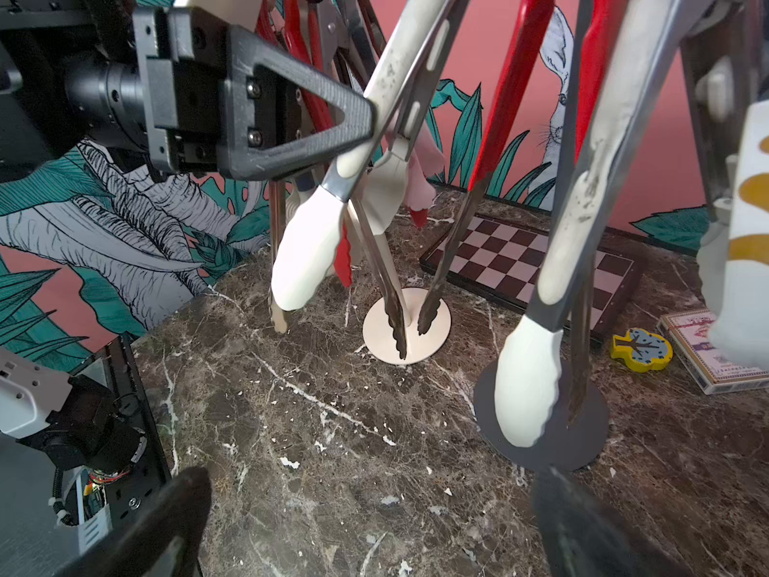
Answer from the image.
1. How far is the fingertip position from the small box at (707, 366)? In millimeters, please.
443 millimeters from the fingertips.
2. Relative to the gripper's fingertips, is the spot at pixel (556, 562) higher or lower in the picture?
The spot at pixel (556, 562) is lower in the picture.
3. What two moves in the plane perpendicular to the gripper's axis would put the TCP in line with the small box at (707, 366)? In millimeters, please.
It's 364 millimeters right and 128 millimeters down in the gripper's frame.
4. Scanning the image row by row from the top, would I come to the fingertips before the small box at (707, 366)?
No.
